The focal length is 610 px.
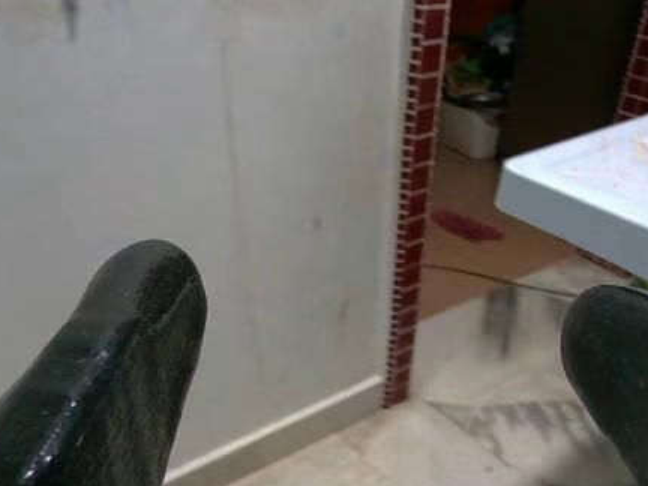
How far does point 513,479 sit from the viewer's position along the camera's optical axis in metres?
1.097

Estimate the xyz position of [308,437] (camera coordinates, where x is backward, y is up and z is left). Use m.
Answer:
(-1.161, -0.371, 0.030)

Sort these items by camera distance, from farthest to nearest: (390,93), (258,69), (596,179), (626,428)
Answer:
1. (390,93)
2. (258,69)
3. (596,179)
4. (626,428)

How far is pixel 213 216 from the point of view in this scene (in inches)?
34.43

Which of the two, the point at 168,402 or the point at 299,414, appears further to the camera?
the point at 299,414

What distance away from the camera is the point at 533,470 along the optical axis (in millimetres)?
1114

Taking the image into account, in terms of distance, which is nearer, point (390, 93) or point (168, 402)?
point (168, 402)

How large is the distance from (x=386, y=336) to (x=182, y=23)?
2.245 feet

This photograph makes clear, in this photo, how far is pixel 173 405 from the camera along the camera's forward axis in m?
0.089

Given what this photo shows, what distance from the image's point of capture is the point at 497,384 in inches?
52.04

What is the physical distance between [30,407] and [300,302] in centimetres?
97.0

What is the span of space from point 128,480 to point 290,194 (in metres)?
0.866

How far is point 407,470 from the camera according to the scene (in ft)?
3.673

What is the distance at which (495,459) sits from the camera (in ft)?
3.740

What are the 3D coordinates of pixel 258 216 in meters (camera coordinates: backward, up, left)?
(-0.915, 0.039, 0.097)

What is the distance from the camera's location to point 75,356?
68 millimetres

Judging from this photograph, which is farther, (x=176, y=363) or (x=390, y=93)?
(x=390, y=93)

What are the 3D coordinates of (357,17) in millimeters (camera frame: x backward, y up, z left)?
(-884, 325, -49)

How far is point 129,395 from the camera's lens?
2.78 inches

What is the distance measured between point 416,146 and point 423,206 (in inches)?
4.63

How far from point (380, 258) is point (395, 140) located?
0.219m

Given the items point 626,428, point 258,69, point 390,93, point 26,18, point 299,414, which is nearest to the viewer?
point 626,428

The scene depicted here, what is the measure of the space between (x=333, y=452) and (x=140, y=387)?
1.148 m
